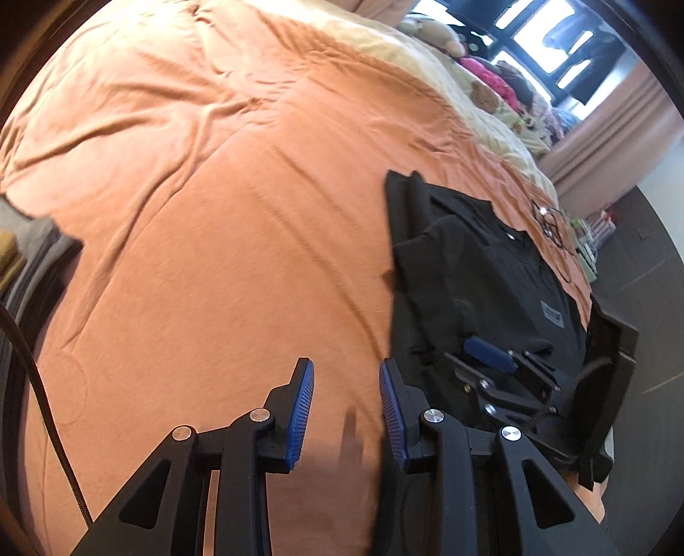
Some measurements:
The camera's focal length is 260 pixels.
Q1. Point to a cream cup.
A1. I can't spot any cream cup.

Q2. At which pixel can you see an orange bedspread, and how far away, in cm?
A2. 222,222, 19.7 centimeters

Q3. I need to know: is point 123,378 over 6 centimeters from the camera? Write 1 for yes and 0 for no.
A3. 1

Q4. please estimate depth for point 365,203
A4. Somewhere near 28.5 centimeters.

